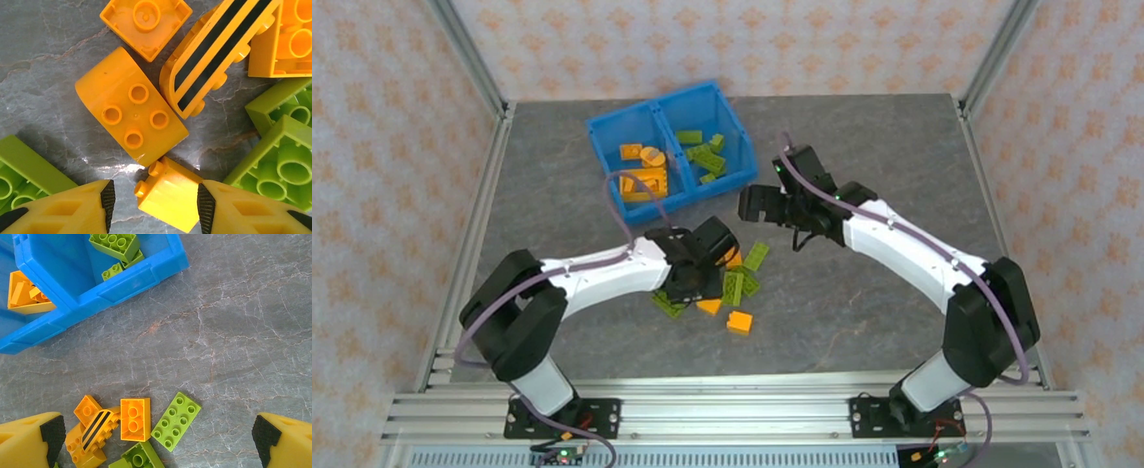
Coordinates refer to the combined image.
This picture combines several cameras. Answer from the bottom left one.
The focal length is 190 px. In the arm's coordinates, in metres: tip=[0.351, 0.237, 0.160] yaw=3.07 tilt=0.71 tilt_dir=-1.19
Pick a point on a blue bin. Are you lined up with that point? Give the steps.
Blue bin: pixel (127, 278)
Where the gripper would land if it went straight down: (201, 398)
Offset right in the picture ~ -0.070 m
Offset up in the picture ~ 0.137 m
Picture right, in the arm's axes = (cos(yaw), sin(yaw)) = (cos(3.07), sin(3.07)) = (-0.997, 0.072)
Picture up, in the arm's axes = (-sin(yaw), cos(yaw)) = (-0.072, -0.997)
Move = offset right * picture right + offset up * picture up = -0.070 * (-0.997, 0.072) + 0.137 * (-0.072, -0.997) = (0.060, -0.142) m
New position = tip + move = (0.351, 0.237) + (0.060, -0.142) = (0.411, 0.095) m
Length of the move = sqrt(0.060**2 + (-0.142)**2) = 0.154 m
Lined up (within 0.02 m)? 0.154 >= 0.02, so no
